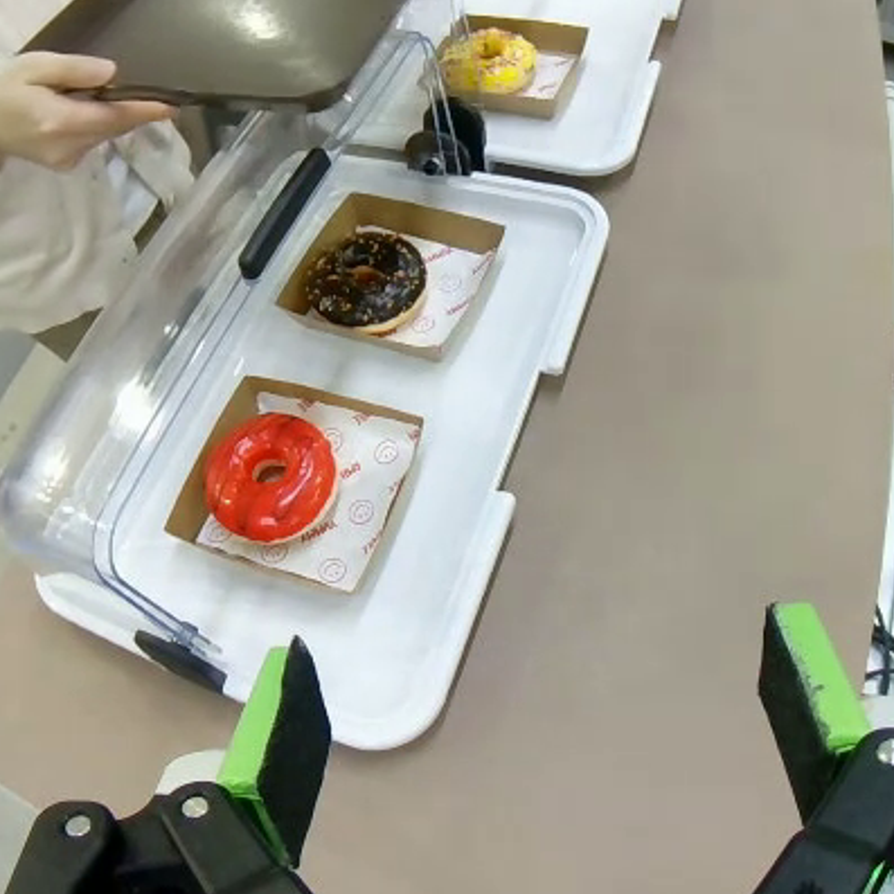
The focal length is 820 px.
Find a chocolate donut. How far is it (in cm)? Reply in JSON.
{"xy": [365, 284], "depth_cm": 61.3}
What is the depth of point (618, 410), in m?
0.57
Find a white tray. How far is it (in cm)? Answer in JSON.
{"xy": [386, 640], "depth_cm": 48.6}
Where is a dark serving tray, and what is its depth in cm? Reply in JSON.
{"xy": [215, 14], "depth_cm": 49.1}
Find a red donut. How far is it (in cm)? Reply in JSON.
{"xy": [271, 480], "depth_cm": 53.0}
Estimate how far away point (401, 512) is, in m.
0.53
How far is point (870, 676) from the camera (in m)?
0.58
